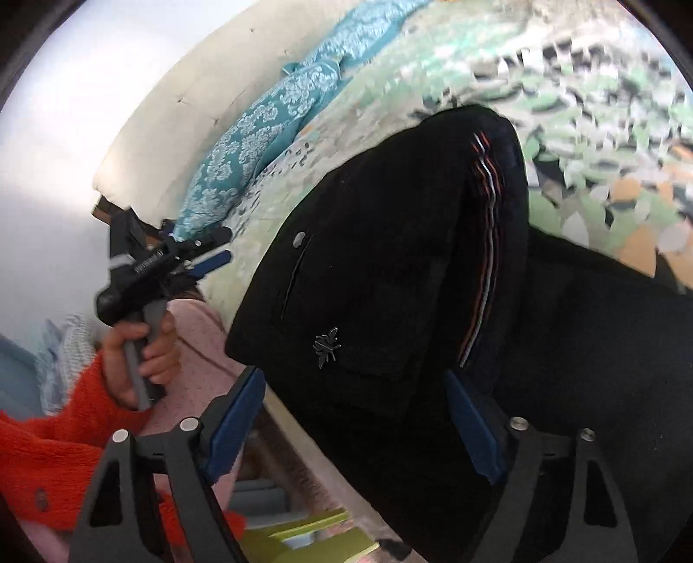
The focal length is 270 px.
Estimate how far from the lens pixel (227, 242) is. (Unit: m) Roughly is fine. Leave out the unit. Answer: 0.25
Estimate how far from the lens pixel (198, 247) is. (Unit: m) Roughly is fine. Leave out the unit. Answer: 0.23
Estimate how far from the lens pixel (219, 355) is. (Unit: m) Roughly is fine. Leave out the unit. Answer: 0.37
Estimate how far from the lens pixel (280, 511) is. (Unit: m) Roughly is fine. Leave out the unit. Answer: 0.71
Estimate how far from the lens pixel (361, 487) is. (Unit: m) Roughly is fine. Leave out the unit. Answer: 0.14
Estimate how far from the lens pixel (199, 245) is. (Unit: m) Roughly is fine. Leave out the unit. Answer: 0.23
